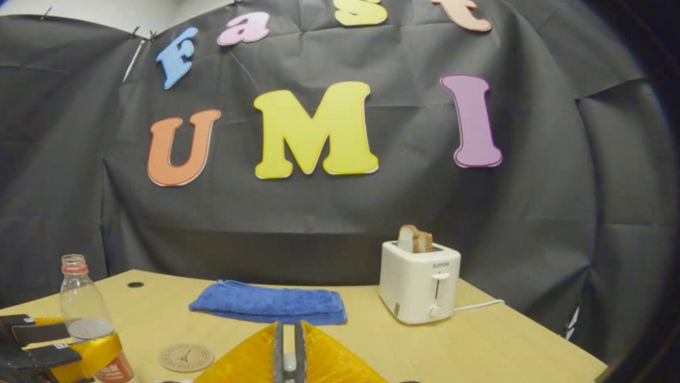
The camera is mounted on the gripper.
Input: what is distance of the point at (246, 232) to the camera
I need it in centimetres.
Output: Roughly 70.2 centimetres from the viewpoint.
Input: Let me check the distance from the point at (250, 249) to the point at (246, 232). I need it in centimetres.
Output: It's about 5.9 centimetres.
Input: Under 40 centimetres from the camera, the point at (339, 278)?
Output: No.
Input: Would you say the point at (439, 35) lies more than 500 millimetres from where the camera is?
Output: Yes.
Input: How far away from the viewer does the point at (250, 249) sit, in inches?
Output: I'd say 27.7 inches.
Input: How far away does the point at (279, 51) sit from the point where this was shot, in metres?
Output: 0.781 metres.
